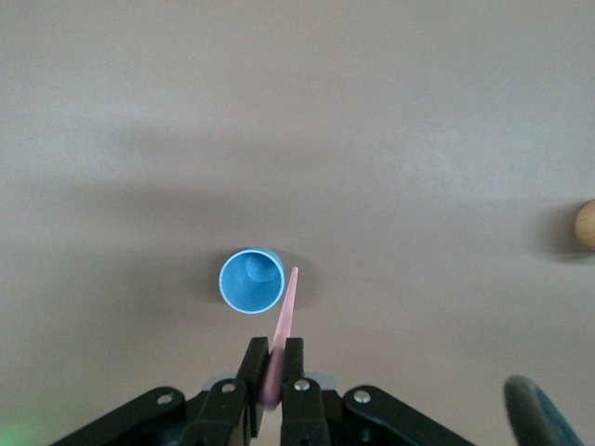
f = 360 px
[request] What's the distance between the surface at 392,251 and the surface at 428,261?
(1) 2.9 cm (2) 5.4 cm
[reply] 2
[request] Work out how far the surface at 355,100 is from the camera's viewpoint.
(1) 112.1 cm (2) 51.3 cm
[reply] 2
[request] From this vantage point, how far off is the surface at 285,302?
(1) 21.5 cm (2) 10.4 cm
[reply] 1
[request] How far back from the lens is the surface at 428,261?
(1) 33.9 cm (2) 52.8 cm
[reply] 2
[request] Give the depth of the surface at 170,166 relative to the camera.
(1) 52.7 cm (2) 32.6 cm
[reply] 1
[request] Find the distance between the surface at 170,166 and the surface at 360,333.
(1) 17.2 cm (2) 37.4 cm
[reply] 2
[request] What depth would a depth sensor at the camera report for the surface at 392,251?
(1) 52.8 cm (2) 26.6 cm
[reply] 1
